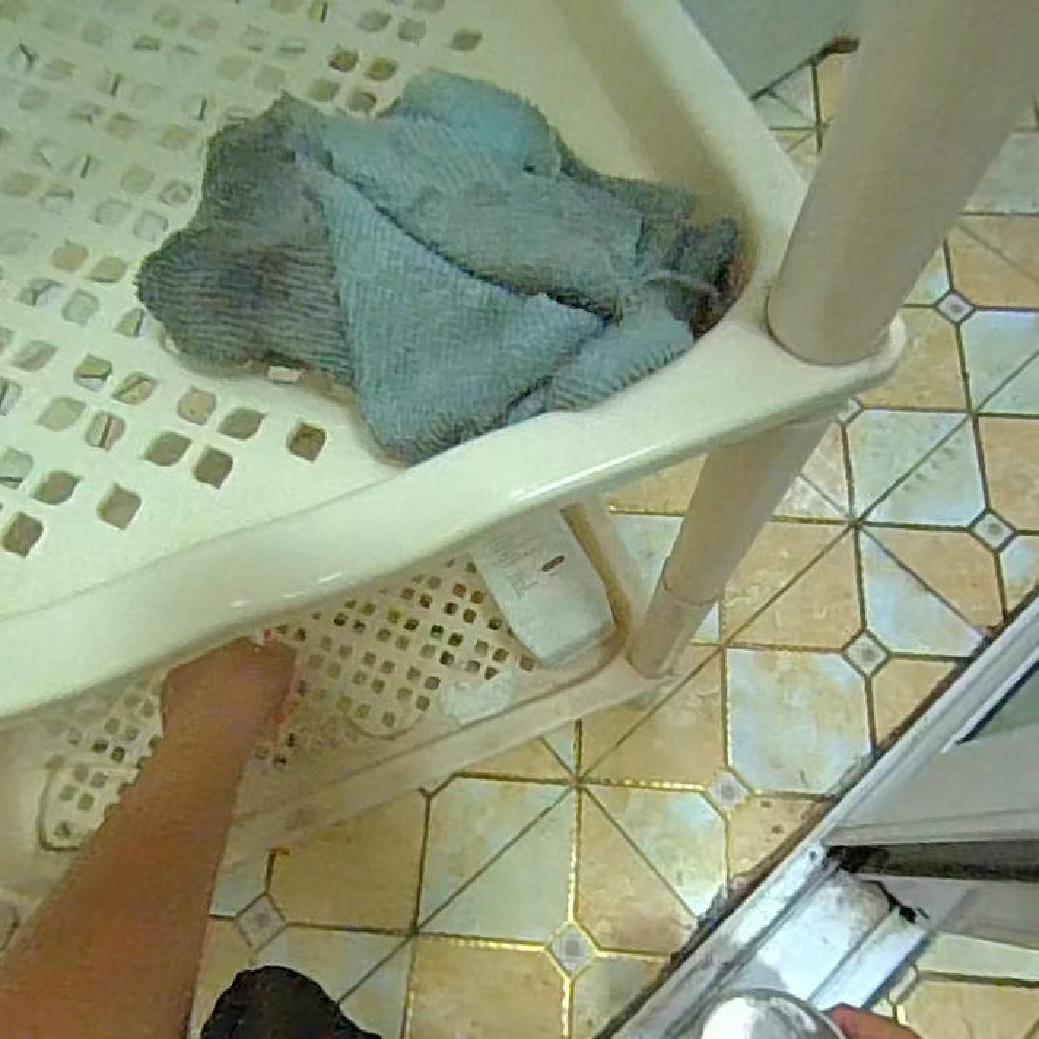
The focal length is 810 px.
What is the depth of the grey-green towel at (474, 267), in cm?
19.9
